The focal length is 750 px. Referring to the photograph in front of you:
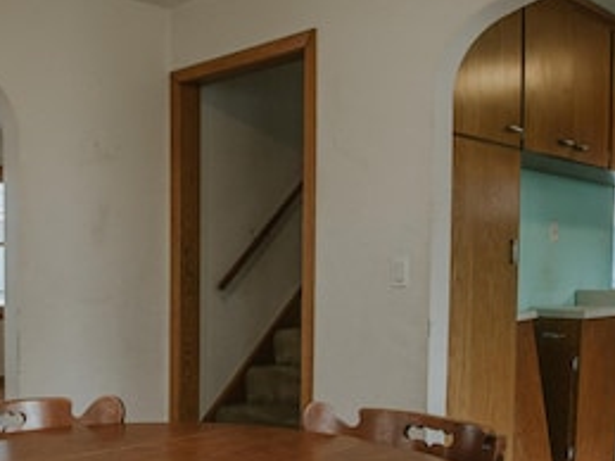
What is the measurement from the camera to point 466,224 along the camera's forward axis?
3.48m

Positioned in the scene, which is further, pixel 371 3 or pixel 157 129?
pixel 157 129

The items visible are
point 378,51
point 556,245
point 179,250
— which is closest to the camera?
point 378,51

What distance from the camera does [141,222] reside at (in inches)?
155

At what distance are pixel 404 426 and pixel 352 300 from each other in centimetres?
121

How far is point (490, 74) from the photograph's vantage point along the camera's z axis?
3637 millimetres

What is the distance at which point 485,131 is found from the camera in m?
3.61

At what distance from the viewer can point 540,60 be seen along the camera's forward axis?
13.3ft

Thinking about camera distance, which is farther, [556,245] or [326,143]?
[556,245]

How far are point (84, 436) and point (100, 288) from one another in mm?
1886

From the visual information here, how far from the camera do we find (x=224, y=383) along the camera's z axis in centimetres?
443

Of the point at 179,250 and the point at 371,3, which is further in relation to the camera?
the point at 179,250

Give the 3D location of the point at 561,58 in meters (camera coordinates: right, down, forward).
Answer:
(1.20, -0.82, 4.25)

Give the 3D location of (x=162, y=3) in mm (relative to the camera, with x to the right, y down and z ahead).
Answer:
(-781, -1181, 4047)

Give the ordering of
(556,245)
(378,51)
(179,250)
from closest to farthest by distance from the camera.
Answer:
(378,51) → (179,250) → (556,245)

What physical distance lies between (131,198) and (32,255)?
0.67 meters

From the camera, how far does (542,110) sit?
4.09 m

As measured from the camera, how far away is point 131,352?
3839 millimetres

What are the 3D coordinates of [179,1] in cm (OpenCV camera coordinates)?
(-69, -118, 403)

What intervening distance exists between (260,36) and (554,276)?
9.87 ft

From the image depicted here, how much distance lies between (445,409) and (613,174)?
2.59 metres

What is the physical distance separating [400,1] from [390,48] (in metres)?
0.18

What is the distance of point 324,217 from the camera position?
3.42 metres
